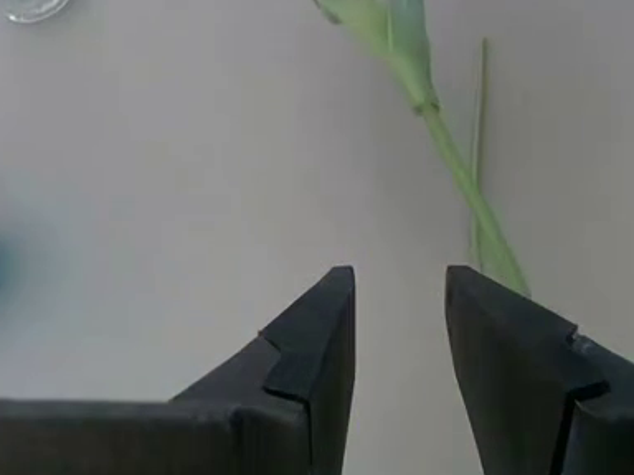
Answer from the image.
Question: What's the approach-axis offset to the stem at (487, 241) from the fingertips, in mm? Leave out the unit.
Answer: 175

Question: Horizontally speaking, is the stem at (487, 241) right of the tool tip?
Answer: yep

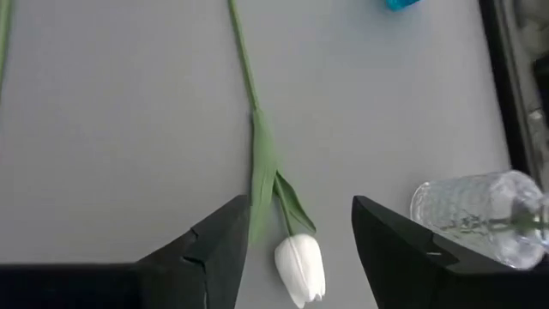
Question: What's the approach-axis offset to the white cloth tulip at (299, 264) from the fingertips, in mm? Leave out the unit.
Answer: 55

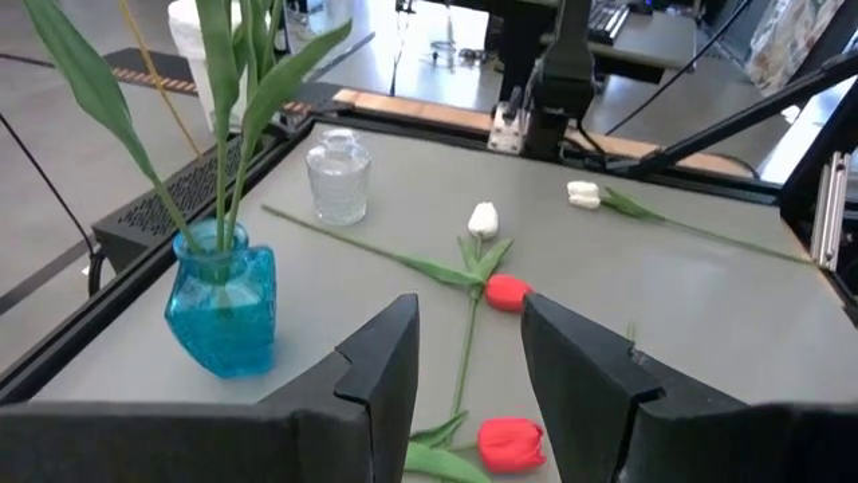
Question: What's the approach-axis offset to the blue vase at (221, 306) from the fingertips, in mm? Leave out the unit.
Answer: 160

